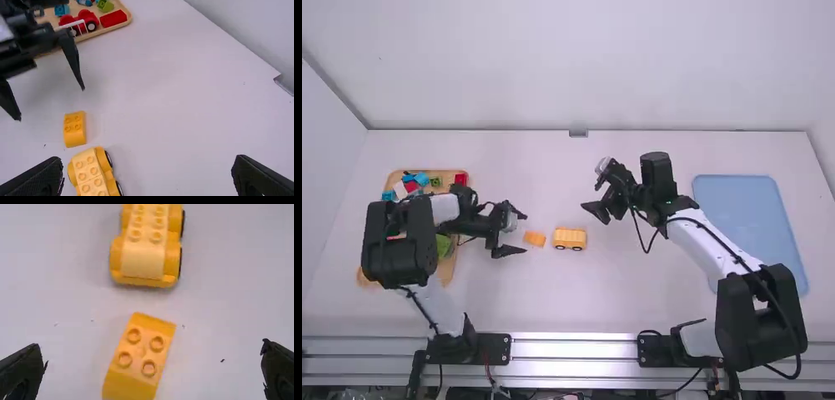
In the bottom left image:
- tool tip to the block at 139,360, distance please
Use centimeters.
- 5.1 cm.
